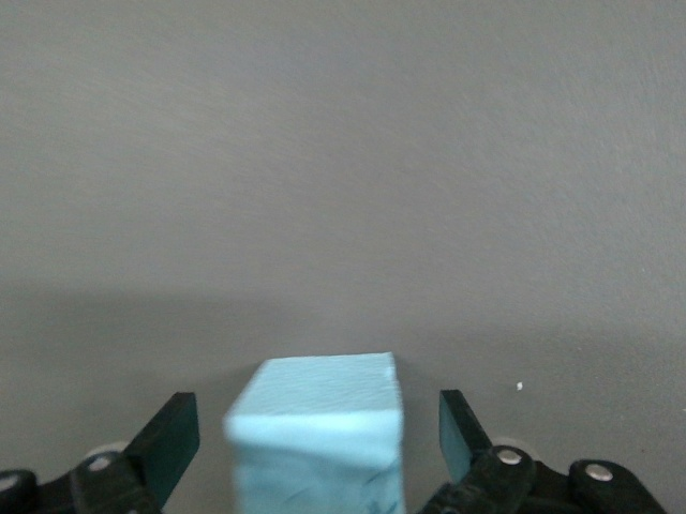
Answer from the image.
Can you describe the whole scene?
The view looks onto a mostly empty, plain grey surface with soft shadows and a tiny white speck on the right. At the bottom, a light blue block with a slightly textured top stands between two open black gripper fingers. The fingers have silver screws or rivets, and the lower part of the block is cut off by the edge of the photo.
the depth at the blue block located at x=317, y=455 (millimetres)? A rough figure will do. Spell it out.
one hundred thirty-five millimetres
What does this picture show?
A light blue block sits between the two black fingers of a gripper, on a plain grey surface.
